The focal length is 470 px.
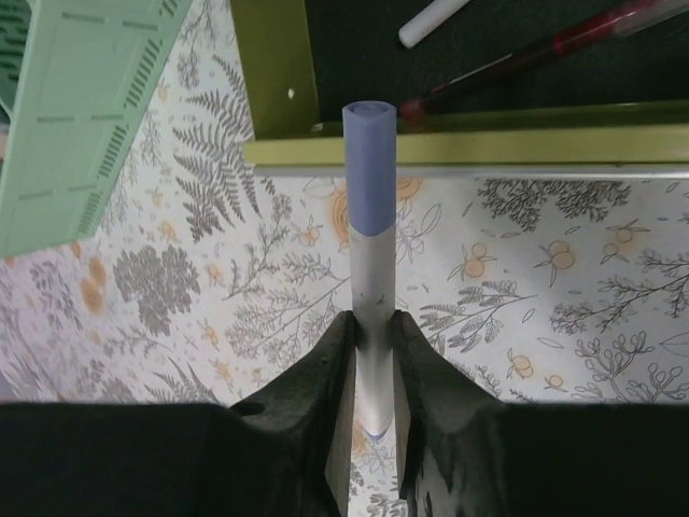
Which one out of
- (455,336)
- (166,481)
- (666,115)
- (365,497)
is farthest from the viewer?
(365,497)

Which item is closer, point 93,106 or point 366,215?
point 366,215

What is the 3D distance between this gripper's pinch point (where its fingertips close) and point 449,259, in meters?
0.126

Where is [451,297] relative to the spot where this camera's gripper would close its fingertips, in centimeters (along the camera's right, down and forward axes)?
(5.3, 0.3, 12.1)

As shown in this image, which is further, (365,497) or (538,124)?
(365,497)

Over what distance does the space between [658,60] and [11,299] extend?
2.451 feet

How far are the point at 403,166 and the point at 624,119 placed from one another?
0.090 meters

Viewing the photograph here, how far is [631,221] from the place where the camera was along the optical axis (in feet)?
0.670

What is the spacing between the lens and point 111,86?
33.5cm

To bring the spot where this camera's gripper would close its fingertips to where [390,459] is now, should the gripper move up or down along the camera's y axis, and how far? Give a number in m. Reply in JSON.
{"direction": "down", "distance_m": 0.126}

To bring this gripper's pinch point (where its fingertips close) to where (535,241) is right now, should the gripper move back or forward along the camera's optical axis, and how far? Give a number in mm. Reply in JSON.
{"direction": "forward", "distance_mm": 83}

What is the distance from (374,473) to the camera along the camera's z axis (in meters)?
0.350

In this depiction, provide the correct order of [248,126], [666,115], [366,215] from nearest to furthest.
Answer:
[366,215] → [666,115] → [248,126]

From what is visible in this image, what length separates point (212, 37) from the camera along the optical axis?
0.315 metres

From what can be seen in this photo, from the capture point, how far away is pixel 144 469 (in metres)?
0.032

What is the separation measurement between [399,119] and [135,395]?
45.0cm

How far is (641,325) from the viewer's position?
21.4 cm

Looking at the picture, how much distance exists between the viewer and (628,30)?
0.552ft

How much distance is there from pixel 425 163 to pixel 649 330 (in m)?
0.139

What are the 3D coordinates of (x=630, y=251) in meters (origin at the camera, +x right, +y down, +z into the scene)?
(0.134, -0.003, 0.208)

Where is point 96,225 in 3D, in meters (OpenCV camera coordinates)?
(-0.238, -0.032, 0.463)

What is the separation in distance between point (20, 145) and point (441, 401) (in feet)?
1.177

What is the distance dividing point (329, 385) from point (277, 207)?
250 mm

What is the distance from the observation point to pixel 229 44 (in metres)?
0.309

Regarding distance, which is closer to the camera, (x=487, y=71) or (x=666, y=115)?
(x=666, y=115)

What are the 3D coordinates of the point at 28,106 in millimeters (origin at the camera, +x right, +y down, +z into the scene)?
(-198, -96, 305)

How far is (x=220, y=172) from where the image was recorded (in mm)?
348
